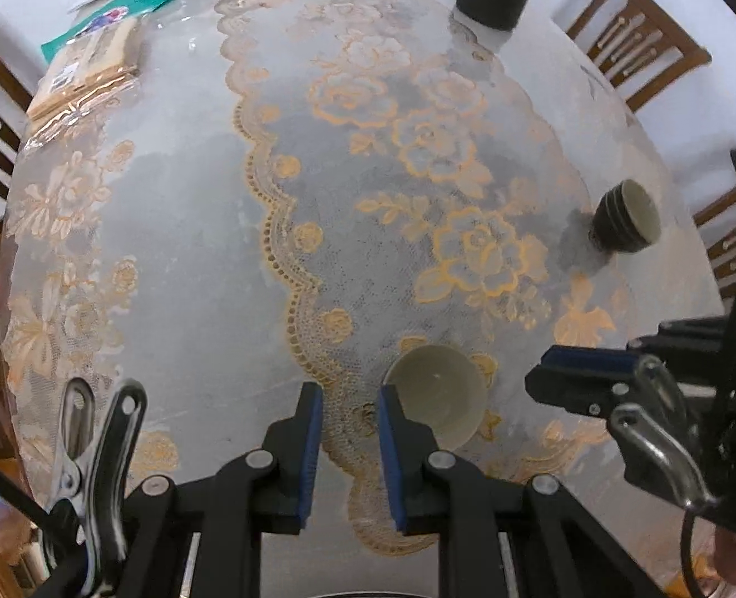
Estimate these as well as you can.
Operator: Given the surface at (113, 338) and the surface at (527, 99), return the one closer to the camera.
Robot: The surface at (113, 338).
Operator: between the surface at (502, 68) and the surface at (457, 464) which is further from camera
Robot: The surface at (502, 68).
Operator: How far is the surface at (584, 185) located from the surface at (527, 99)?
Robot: 11.4 cm.
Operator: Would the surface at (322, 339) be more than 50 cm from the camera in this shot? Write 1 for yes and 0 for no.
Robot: 0
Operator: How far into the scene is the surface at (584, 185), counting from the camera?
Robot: 27.6 cm.
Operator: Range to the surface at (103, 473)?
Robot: 4.3 cm.
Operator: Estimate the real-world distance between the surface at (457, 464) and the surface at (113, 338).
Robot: 21.7 cm.
